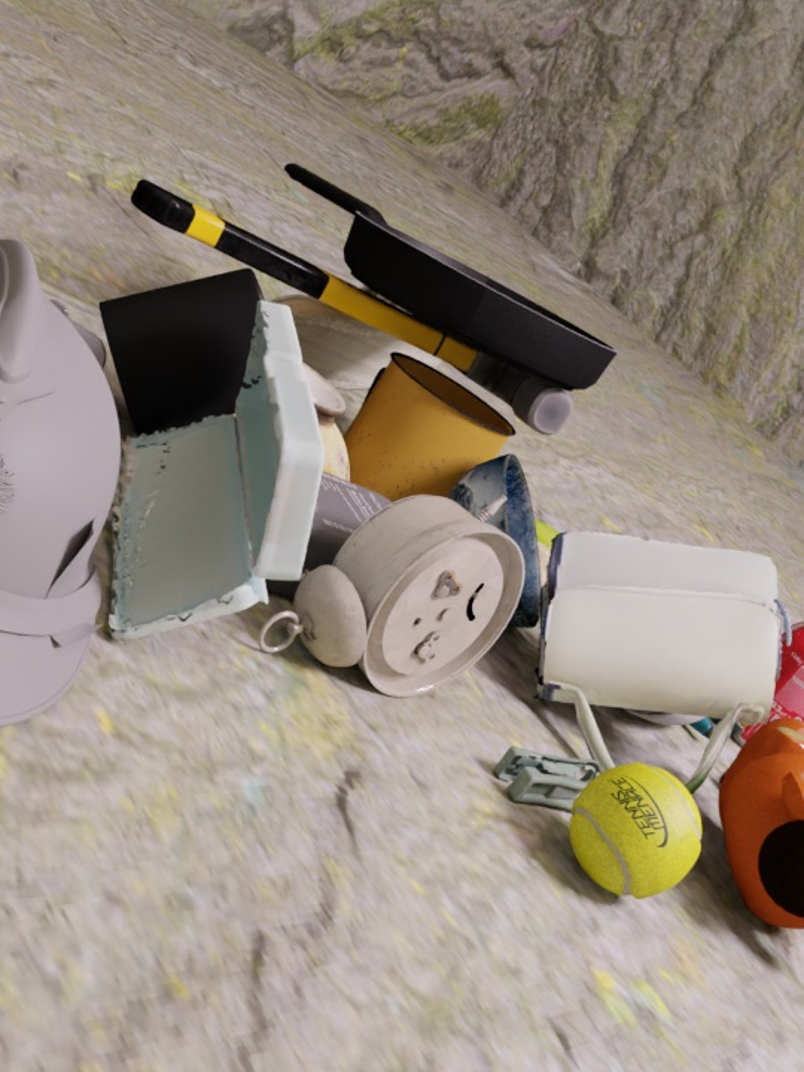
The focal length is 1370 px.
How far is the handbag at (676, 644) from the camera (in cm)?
82.8
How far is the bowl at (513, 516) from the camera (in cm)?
89.4
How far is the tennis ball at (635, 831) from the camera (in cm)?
68.5
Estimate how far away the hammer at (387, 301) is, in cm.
92.7
